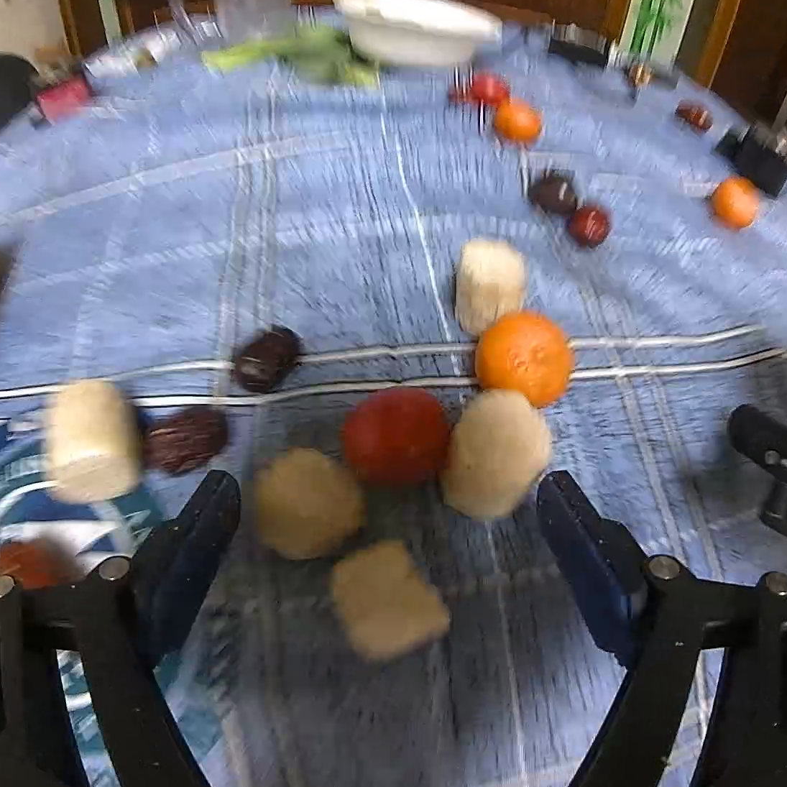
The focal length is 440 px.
The squarer tan chunk at 389,598 and the round red tomato at 395,436 sit about 0.043m from each other.
The breadth of the round red tomato at 395,436 is about 0.031m.
The distance from the camera to the large orange at 525,359 comes out to 0.134m.
